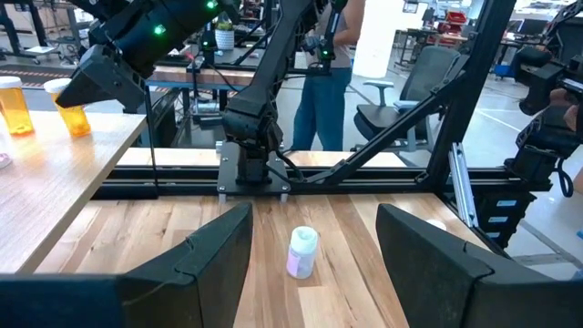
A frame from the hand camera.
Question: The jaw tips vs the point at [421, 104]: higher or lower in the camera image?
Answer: Lower

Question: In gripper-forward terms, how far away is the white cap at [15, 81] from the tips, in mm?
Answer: 228 millimeters

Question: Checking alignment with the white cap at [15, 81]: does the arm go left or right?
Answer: Left

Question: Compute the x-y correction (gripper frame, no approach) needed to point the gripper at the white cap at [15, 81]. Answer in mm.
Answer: Left: 309 millimeters; up: 34 millimeters

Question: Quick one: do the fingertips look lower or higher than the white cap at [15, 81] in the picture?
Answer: Lower

